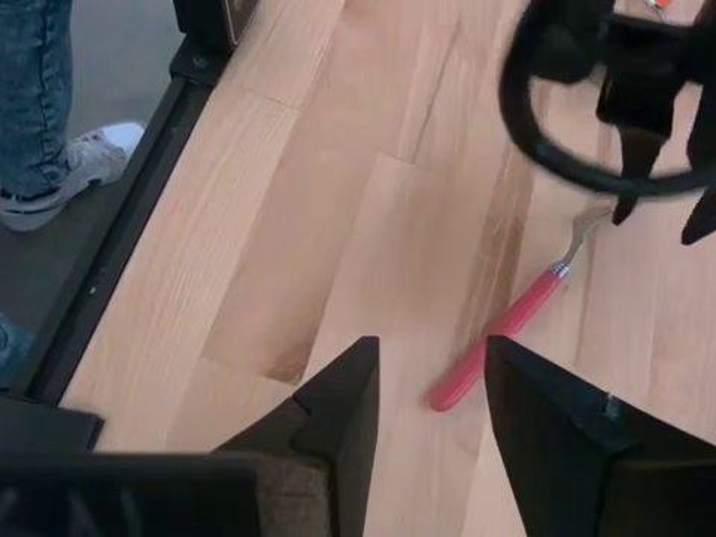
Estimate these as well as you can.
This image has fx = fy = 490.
Could you check which is nearer to the camera, the spot at x=41, y=245 or the spot at x=446, y=194? Reply in plain English.
The closer one is the spot at x=446, y=194.
Could you check which is nearer to the camera, the spot at x=691, y=325 or the spot at x=54, y=176? Reply in plain English.
The closer one is the spot at x=691, y=325.
Could you check which is nearer to the camera, the spot at x=315, y=163 or the spot at x=612, y=148? Reply in plain English.
The closer one is the spot at x=315, y=163.
Tell me the distance from the camera to the spot at x=367, y=297. Roughly is fine. Reply in plain English.
It's 24 cm away.
